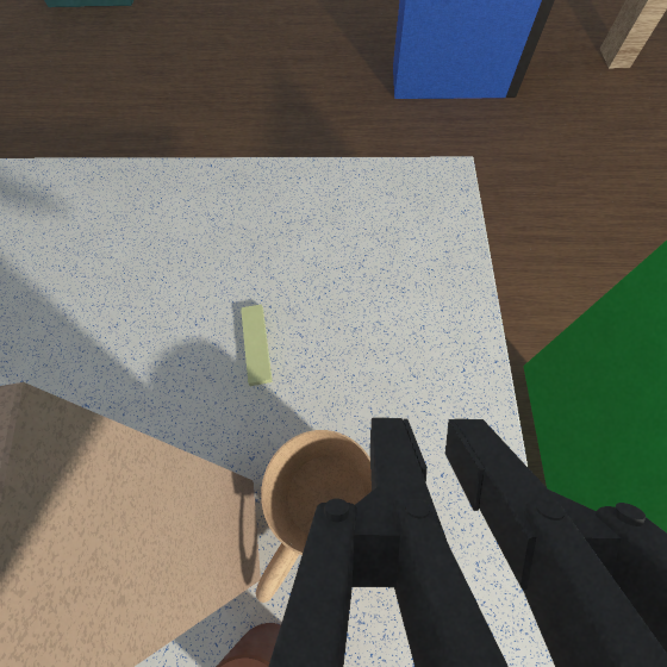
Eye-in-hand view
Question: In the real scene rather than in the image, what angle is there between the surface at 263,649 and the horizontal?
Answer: 90°.

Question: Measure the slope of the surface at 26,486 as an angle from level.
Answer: 90°.

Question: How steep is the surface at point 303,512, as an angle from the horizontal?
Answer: 0°.

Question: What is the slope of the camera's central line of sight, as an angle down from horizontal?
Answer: 64°.

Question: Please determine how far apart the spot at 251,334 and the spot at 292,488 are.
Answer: 14.0 centimeters.

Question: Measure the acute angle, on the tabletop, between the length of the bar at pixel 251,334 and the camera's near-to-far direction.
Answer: 7°.

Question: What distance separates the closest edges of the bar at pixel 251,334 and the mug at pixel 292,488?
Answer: 7.4 centimeters.

